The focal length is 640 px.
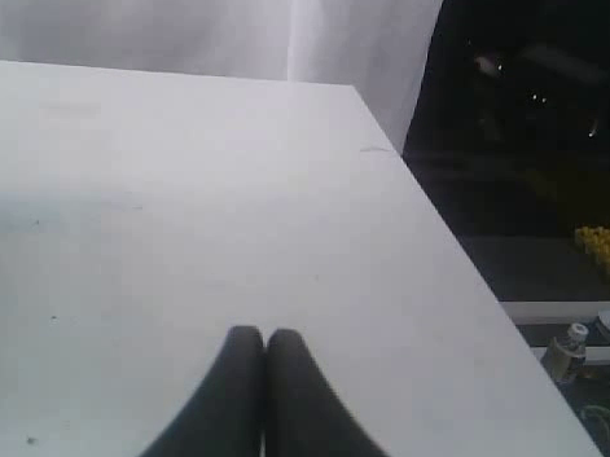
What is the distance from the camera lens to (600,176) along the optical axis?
7.387ft

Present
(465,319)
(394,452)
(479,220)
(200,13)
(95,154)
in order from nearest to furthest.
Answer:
(394,452) < (465,319) < (95,154) < (200,13) < (479,220)

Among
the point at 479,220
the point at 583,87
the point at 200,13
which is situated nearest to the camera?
the point at 200,13

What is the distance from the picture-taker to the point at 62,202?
464mm

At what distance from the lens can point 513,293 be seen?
1.640m

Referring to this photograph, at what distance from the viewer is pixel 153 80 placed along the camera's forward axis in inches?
26.20

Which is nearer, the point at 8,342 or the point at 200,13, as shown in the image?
the point at 8,342

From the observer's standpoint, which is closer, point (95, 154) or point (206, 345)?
point (206, 345)

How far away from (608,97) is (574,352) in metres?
1.369

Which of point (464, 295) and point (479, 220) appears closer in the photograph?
point (464, 295)

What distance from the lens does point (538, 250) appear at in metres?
1.823

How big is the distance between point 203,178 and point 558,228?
64.67 inches

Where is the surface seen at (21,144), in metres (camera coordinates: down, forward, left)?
(-0.070, 0.519, 0.236)

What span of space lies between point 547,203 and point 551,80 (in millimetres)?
493

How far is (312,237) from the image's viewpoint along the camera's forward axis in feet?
1.572

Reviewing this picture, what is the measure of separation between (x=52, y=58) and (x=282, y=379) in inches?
29.26

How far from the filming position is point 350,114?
0.673m

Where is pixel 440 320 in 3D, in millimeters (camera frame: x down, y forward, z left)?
(60, 427, -88)

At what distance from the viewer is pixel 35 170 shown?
1.616 ft

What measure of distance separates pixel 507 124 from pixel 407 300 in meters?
2.051

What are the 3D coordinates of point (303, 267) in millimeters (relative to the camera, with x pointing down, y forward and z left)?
(27, 449, 1)

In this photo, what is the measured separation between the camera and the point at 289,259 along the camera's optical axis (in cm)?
45.3

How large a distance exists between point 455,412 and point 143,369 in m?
0.174
